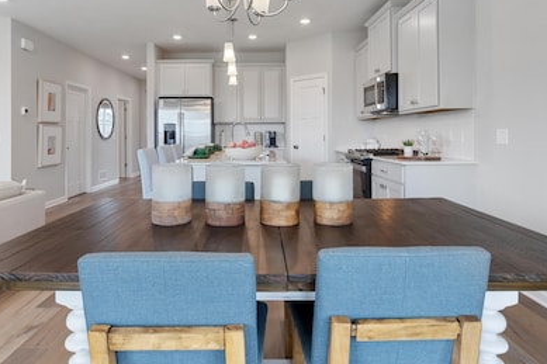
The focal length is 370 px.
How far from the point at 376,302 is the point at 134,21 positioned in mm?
5110

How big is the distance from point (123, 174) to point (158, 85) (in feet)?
12.0

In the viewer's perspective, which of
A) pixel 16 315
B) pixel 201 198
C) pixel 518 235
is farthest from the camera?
pixel 16 315

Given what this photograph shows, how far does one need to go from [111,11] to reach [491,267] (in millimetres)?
4908

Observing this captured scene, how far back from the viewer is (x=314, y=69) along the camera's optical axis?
5.88 meters

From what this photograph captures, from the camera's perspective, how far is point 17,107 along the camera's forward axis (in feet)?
15.9

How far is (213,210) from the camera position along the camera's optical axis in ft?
4.61

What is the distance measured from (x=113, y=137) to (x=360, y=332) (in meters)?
8.24

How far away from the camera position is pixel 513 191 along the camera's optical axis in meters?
2.87

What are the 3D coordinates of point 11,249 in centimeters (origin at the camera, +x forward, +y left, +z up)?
(115, 82, -21)

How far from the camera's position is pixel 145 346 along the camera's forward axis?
3.05 ft

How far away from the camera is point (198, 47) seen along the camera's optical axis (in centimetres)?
641

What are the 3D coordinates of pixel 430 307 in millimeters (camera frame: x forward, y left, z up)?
(992, -392, -308)

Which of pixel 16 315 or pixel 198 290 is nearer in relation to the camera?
pixel 198 290

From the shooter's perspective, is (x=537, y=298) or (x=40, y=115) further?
(x=40, y=115)

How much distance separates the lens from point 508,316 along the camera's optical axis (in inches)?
98.8

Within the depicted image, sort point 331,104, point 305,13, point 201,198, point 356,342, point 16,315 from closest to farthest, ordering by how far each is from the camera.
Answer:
point 356,342
point 201,198
point 16,315
point 305,13
point 331,104

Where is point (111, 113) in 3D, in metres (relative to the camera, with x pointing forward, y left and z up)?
(8.07, 3.63, 1.56)

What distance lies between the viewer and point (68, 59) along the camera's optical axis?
608 cm

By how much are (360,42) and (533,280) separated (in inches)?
200

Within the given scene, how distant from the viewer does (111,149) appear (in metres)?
8.12

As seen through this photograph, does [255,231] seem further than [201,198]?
No

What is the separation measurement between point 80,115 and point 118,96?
6.35 ft
